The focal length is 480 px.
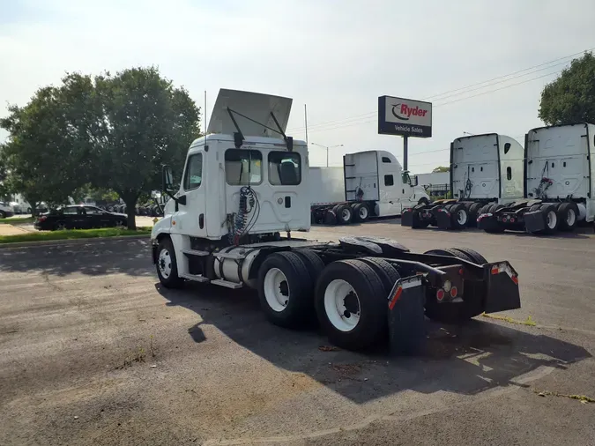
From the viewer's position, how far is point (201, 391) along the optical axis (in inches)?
171

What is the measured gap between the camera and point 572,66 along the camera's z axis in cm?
3556

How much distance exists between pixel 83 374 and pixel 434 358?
11.9 feet

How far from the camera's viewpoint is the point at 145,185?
2041cm

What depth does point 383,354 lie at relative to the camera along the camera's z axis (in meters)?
5.21

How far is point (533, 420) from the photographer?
3.65 meters

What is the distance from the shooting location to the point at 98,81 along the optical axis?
1948cm

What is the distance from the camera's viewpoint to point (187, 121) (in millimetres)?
20938

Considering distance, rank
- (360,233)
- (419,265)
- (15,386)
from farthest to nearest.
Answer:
1. (360,233)
2. (419,265)
3. (15,386)

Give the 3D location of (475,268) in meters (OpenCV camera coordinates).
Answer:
(2.17, 0.55, 5.80)

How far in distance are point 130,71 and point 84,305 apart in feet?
45.5

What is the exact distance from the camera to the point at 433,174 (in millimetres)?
56781

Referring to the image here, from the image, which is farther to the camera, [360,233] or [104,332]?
[360,233]

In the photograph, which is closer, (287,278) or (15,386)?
(15,386)

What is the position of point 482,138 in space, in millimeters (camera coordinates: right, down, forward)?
(8469, -3851, 21797)

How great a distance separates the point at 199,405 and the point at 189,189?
16.6 ft

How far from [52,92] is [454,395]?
65.8ft

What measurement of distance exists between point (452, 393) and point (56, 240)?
1752cm

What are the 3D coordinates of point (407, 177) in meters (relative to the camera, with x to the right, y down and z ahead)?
(6.79, -2.80, 29.38)

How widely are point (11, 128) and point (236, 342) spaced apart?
19523mm

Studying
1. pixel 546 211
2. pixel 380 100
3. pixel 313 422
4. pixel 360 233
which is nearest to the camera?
pixel 313 422

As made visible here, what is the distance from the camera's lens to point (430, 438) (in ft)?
11.3
